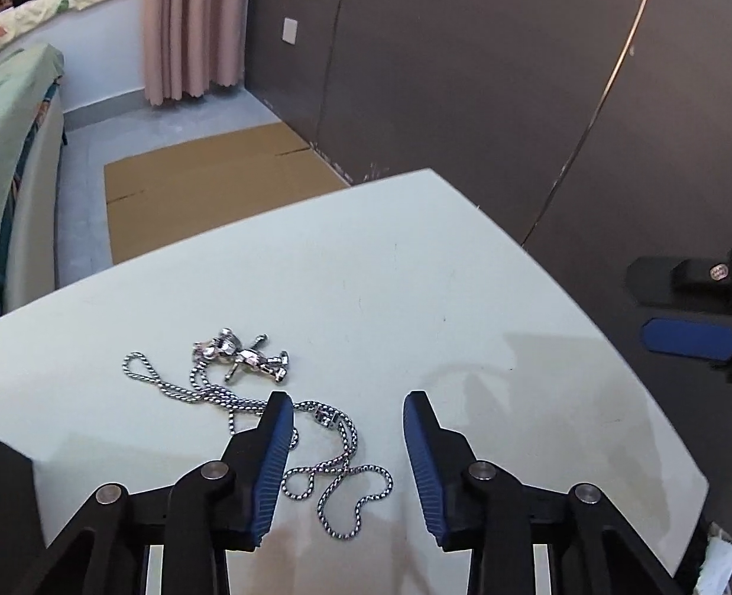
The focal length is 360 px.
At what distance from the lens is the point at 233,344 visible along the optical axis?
16.5cm

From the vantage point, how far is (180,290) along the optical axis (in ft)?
0.600

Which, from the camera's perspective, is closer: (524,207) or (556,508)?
(556,508)

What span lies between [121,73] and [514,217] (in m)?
1.529

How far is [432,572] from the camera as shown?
12.1 centimetres

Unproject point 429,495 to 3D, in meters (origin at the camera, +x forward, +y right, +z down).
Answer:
(0.079, 0.016, 0.048)

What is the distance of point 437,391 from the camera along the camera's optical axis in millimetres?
178

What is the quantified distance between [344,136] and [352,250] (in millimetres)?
858

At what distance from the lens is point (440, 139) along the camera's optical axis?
0.707 m

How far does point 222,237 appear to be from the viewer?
8.39 inches

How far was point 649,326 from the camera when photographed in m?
0.144

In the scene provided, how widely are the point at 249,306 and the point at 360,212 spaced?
0.109 meters

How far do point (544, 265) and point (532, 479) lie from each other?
21.18 inches

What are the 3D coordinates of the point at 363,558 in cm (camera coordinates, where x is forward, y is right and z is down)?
(12.1, 0.1, 10.6)

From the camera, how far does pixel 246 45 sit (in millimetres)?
1244

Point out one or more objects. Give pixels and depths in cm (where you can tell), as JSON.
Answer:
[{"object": "silver necklace", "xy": [326, 416]}, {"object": "white table", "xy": [402, 263], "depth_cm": 22.8}]

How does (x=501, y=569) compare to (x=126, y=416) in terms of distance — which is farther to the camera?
(x=126, y=416)

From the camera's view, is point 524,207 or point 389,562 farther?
point 524,207
